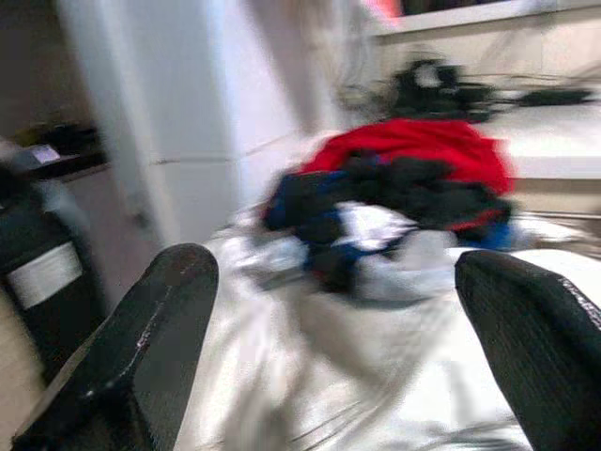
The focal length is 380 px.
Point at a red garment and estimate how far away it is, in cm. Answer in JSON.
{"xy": [452, 141], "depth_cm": 36.3}
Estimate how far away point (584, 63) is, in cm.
84.5
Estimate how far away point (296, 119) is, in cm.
63.5
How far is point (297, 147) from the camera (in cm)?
65.2
